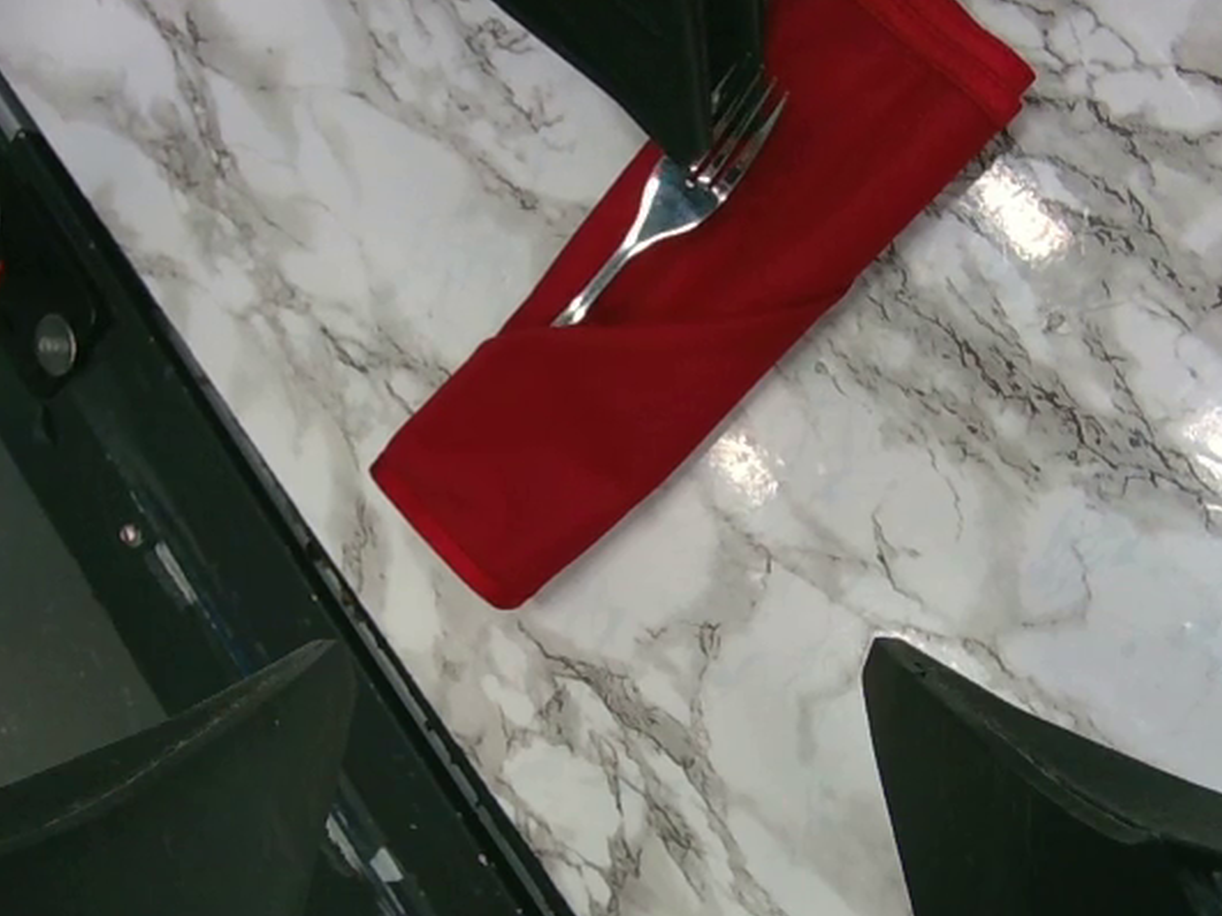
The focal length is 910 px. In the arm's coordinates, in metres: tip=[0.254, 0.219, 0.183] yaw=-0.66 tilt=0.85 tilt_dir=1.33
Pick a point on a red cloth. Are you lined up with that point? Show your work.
Red cloth: pixel (560, 426)
Spot straight below the gripper: (833, 544)
Error right in the picture ≈ -0.090 m
Error up in the picture ≈ 0.040 m
Picture right, in the arm's axes = (cos(yaw), sin(yaw)) = (cos(-0.66), sin(-0.66)) = (0.790, -0.613)
Picture up, in the arm's axes = (-sin(yaw), cos(yaw)) = (0.613, 0.790)
Move = error right * picture right + error up * picture up = -0.090 * (0.790, -0.613) + 0.040 * (0.613, 0.790) = (-0.047, 0.087) m
Target = tip + move = (0.254, 0.219) + (-0.047, 0.087) = (0.207, 0.306) m
Distance to move = sqrt((-0.047)^2 + 0.087^2) = 0.099 m
Lined up (within 0.02 m)? 0.099 >= 0.02, so no
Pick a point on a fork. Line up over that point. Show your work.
Fork: pixel (684, 196)
Spot straight below the gripper: (833, 544)
Error right in the picture ≈ -0.043 m
Error up in the picture ≈ 0.111 m
Picture right, in the arm's axes = (cos(yaw), sin(yaw)) = (cos(-0.66), sin(-0.66)) = (0.790, -0.613)
Picture up, in the arm's axes = (-sin(yaw), cos(yaw)) = (0.613, 0.790)
Move = error right * picture right + error up * picture up = -0.043 * (0.790, -0.613) + 0.111 * (0.613, 0.790) = (0.034, 0.114) m
Target = tip + move = (0.254, 0.219) + (0.034, 0.114) = (0.288, 0.333) m
Distance to move = sqrt(0.034^2 + 0.114^2) = 0.119 m
Already lined up (within 0.02 m)? 0.119 >= 0.02, so no
